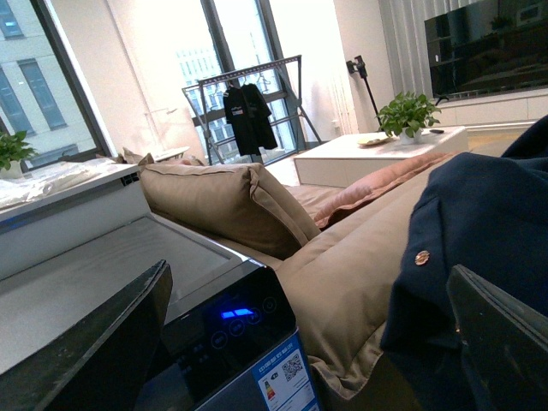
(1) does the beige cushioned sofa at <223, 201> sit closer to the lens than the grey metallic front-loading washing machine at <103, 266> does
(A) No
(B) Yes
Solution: (A)
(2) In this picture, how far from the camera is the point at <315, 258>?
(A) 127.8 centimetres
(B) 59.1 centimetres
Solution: (B)
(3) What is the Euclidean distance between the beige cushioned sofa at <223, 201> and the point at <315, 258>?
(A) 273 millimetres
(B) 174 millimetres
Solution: (A)
